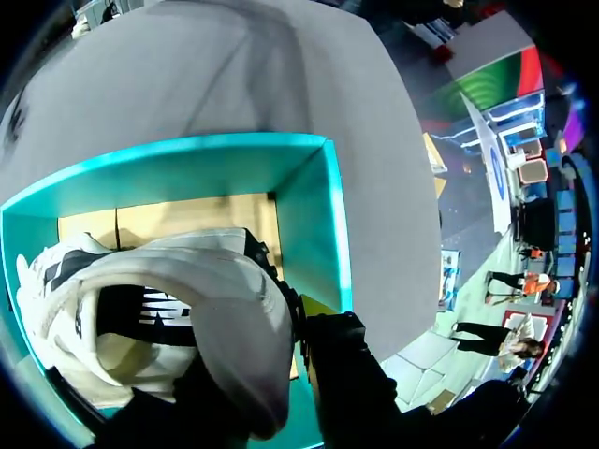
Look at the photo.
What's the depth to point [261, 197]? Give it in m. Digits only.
0.24
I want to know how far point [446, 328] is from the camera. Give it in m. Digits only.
1.04
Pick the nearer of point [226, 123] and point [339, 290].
point [339, 290]
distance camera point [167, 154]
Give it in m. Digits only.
0.09
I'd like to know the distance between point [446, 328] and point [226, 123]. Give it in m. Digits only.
1.81
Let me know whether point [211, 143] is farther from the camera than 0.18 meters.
No.
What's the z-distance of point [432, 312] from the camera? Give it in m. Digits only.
0.36
